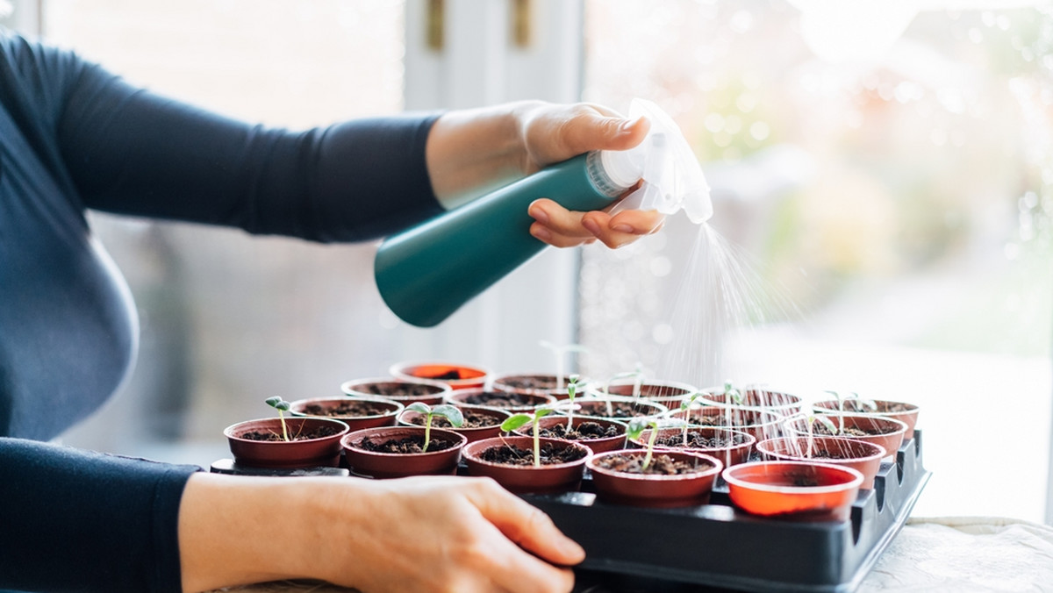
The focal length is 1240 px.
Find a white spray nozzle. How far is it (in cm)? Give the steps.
Location: (662, 168)
Opposite edges: (628, 109), (695, 222)
Apparent size = sqrt((695 - 628)**2 + (222 - 109)**2) = 131 px
Physical size ~ 7.6 cm
Depth = focal length * physical size / apparent size = 1240 * 7.6 / 131 = 71.9 cm
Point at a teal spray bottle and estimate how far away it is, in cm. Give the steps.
Location: (504, 219)
Opposite edges: (380, 289), (690, 150)
Apparent size = sqrt((690 - 380)**2 + (289 - 150)**2) = 340 px
Physical size ~ 20.8 cm
Depth = focal length * physical size / apparent size = 1240 * 20.8 / 340 = 75.9 cm
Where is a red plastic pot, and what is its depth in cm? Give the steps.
Location: (793, 489)
Opposite edges: (727, 486), (858, 493)
Apparent size = sqrt((858 - 727)**2 + (493 - 486)**2) = 131 px
Physical size ~ 6.7 cm
Depth = focal length * physical size / apparent size = 1240 * 6.7 / 131 = 63.4 cm
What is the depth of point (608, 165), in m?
0.725
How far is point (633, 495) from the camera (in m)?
0.647
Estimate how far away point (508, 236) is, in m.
0.758
